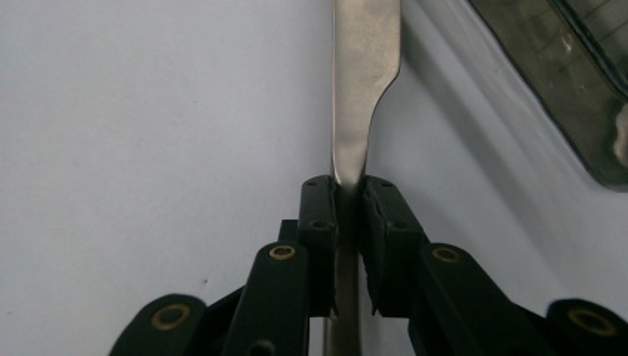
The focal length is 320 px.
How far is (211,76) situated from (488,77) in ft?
0.331

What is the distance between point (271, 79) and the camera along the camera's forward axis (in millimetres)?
118

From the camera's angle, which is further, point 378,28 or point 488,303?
point 378,28

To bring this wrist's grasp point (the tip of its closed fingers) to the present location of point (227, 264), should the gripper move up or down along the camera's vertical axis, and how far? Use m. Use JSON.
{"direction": "down", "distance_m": 0.026}

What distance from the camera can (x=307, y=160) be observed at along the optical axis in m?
0.118

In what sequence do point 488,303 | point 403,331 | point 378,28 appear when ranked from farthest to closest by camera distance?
point 403,331 > point 378,28 > point 488,303

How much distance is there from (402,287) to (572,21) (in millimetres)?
115

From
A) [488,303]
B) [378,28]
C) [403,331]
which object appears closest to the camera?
[488,303]

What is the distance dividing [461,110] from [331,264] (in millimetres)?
78

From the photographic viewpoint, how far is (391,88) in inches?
4.58

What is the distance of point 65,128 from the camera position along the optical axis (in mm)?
121

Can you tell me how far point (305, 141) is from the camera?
0.118 m

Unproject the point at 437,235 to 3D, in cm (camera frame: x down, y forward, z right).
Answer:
(2.1, 11.7, 4.5)

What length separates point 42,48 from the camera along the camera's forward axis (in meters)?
0.121

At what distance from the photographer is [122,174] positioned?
120 mm

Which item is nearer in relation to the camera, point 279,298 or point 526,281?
point 279,298

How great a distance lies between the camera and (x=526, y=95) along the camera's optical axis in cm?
11.5

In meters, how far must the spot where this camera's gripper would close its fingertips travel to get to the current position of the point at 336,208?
0.019

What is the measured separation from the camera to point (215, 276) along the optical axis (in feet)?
0.393

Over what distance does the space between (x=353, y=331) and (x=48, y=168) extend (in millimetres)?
126

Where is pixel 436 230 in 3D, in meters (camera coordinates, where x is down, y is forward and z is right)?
(0.019, 0.117, 0.045)

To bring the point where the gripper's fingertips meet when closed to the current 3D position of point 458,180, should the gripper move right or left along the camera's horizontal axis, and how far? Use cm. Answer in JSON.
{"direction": "right", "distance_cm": 4.4}

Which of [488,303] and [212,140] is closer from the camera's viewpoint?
[488,303]

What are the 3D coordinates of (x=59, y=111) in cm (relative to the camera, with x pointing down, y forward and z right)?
(-2.5, 12.1, -9.6)

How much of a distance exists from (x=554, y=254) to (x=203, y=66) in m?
0.145

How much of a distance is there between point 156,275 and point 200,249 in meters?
0.020

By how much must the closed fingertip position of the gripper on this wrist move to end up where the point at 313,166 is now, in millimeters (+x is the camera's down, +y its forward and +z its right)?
(-11, 5, -9)
